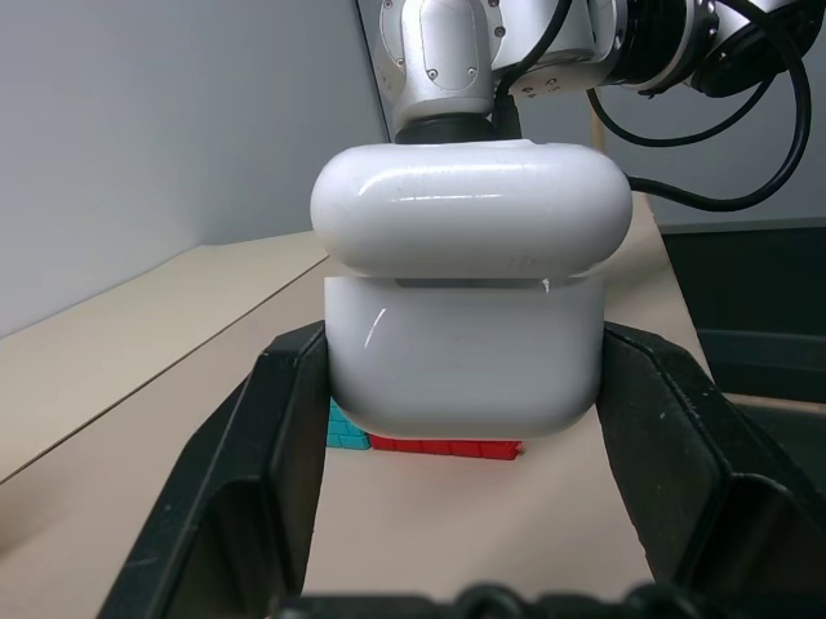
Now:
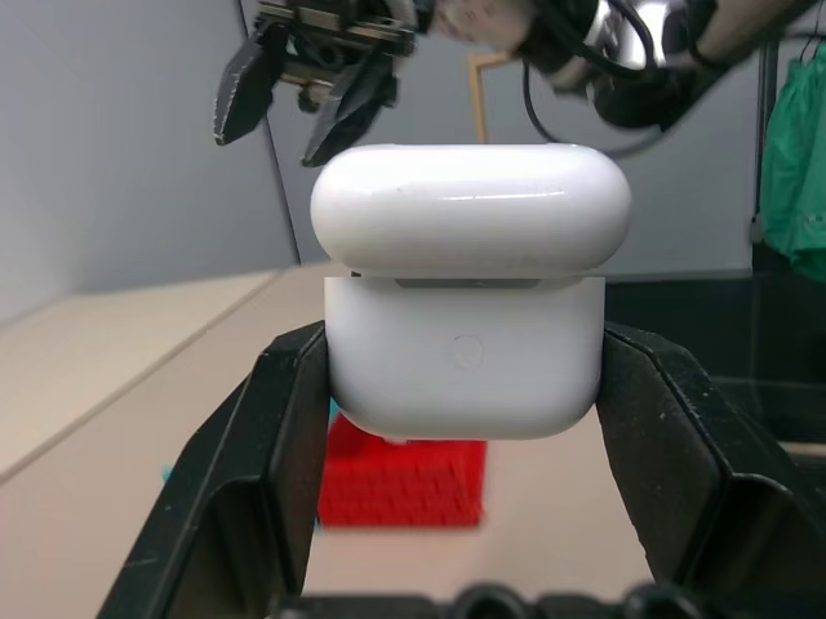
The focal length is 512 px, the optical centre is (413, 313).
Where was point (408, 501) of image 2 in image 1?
hidden
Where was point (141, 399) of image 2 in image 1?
[243, 334]
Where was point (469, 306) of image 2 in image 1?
moved
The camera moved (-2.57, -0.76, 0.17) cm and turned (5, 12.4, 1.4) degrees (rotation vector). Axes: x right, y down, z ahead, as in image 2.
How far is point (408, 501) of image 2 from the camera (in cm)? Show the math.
In image 1: hidden, so can't triangulate
Depth ≈ 21.3 cm
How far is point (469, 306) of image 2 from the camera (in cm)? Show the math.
In image 1: it moved, so can't triangulate
Depth ≈ 8.6 cm
